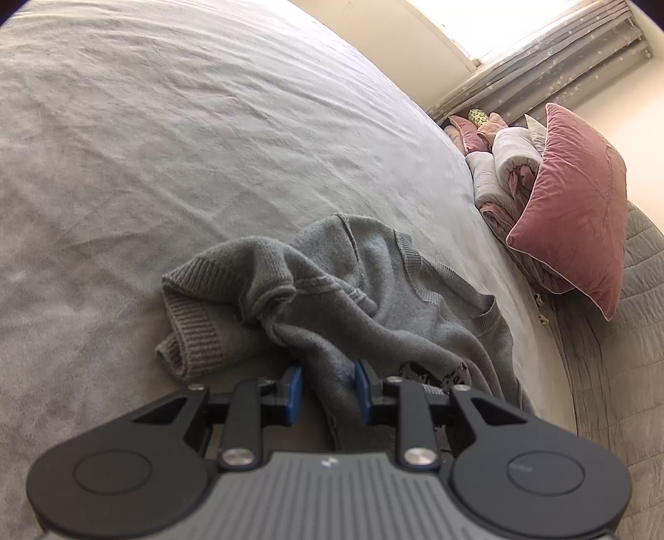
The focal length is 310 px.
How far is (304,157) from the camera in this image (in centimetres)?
29.4

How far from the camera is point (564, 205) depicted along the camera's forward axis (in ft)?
1.994

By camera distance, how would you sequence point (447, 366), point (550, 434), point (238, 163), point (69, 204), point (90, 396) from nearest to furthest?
point (550, 434)
point (90, 396)
point (69, 204)
point (238, 163)
point (447, 366)

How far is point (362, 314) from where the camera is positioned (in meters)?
0.187

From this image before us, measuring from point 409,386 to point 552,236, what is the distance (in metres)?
0.775

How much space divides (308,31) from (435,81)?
154.5 cm

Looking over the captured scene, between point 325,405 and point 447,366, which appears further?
point 447,366

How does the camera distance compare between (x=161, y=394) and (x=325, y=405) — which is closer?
(x=161, y=394)

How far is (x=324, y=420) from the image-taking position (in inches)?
6.24

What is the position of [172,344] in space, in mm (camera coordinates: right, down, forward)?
(-71, 23, 127)

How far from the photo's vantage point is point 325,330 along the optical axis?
0.176 meters

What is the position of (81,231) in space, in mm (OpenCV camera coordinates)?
(-127, -31, 119)

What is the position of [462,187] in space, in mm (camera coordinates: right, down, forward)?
(384, -304, 801)

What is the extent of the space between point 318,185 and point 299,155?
0.040 metres

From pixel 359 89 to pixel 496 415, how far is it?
72.1 centimetres

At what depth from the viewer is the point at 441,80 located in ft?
5.702

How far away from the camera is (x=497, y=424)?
0.243ft

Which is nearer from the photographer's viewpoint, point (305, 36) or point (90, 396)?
point (90, 396)

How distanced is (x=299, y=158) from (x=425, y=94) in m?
2.148

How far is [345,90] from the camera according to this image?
0.519m

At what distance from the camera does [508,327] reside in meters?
0.385

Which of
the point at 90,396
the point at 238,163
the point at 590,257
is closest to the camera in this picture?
the point at 90,396

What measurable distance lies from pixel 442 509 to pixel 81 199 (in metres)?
0.199
